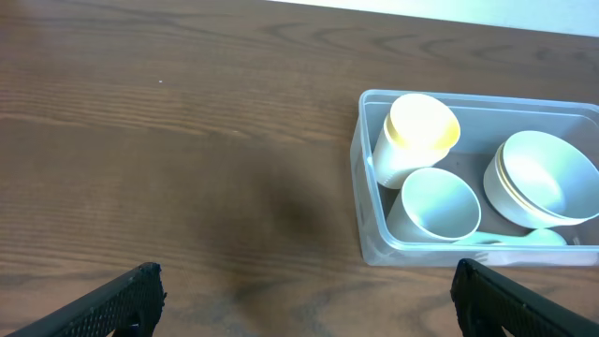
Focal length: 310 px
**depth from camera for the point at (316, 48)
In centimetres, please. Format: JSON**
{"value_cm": 53.7}

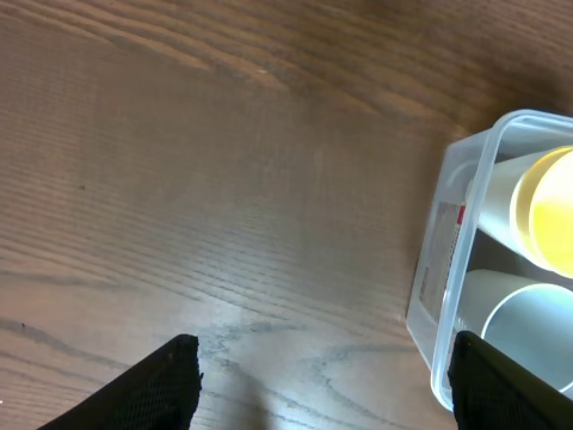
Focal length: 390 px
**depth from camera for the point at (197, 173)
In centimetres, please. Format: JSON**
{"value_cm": 31.4}

